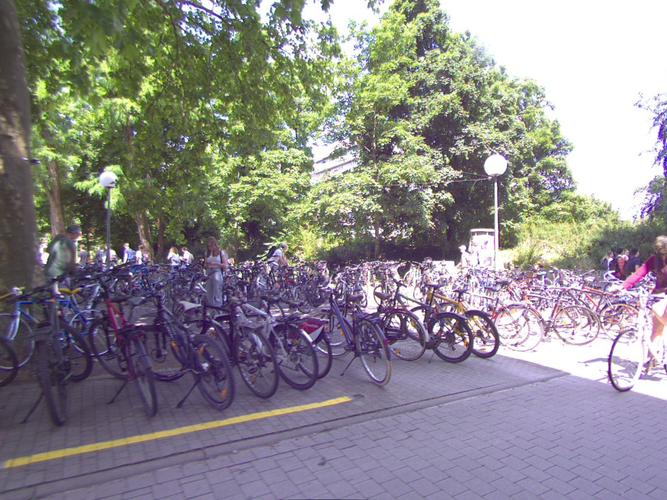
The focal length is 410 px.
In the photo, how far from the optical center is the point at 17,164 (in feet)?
16.9

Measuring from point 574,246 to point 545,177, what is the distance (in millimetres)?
14156

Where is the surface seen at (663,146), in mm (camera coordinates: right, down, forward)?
(16788, -5058, 21113)

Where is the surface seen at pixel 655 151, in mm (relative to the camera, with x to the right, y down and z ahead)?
(16838, -4980, 21736)

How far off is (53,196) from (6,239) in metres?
21.6

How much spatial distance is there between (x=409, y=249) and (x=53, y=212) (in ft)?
67.9

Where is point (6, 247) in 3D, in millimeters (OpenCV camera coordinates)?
(-4067, -26, 5053)

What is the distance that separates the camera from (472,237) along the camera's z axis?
1866 cm

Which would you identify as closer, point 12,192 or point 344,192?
point 12,192

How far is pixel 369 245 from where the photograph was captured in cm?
2537

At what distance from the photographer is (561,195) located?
33.0 metres

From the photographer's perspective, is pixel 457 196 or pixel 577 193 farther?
pixel 577 193

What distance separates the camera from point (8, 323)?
5066 millimetres

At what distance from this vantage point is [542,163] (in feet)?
105

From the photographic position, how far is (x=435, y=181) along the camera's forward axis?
19.9 meters

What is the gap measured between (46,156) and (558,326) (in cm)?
2373

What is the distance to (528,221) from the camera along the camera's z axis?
27.4m

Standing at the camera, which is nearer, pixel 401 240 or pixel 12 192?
pixel 12 192

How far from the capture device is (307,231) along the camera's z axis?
25.8 m

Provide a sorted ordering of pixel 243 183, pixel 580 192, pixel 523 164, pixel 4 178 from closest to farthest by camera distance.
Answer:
pixel 4 178 → pixel 243 183 → pixel 523 164 → pixel 580 192

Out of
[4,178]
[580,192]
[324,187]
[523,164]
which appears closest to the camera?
[4,178]

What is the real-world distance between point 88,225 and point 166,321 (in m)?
27.9

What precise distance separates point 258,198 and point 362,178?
7766mm
